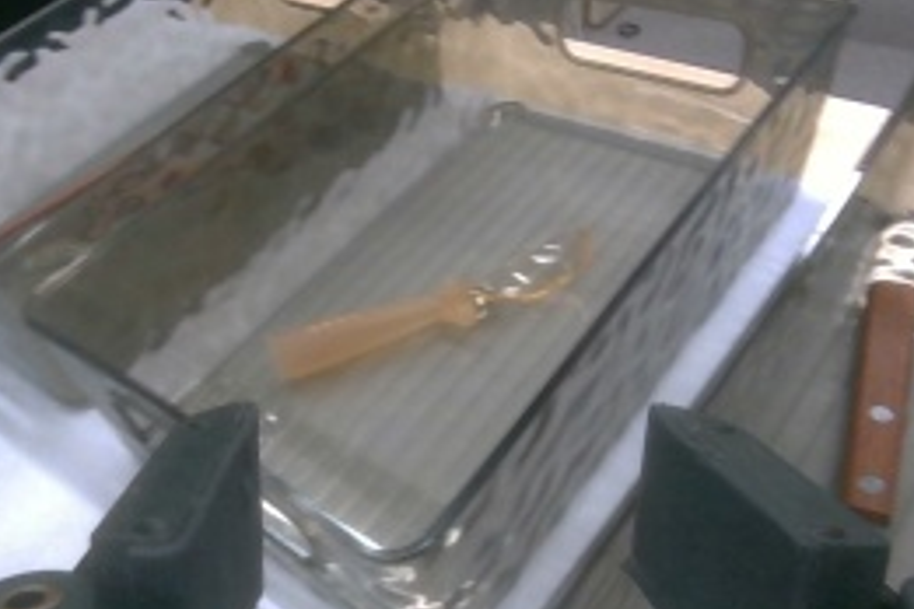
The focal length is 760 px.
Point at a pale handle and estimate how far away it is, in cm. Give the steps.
Location: (323, 344)
Endpoints: (274, 361), (475, 299)
Size in pixels = sqrt((475 - 274)**2 + (361 - 299)**2) = 210 px
Real size ~ 8.0 cm
Distance = focal length * real size / size in pixels = 760 * 8.0 / 210 = 29.0 cm
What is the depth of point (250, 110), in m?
0.307
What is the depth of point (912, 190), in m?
0.291
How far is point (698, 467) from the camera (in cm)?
8.6
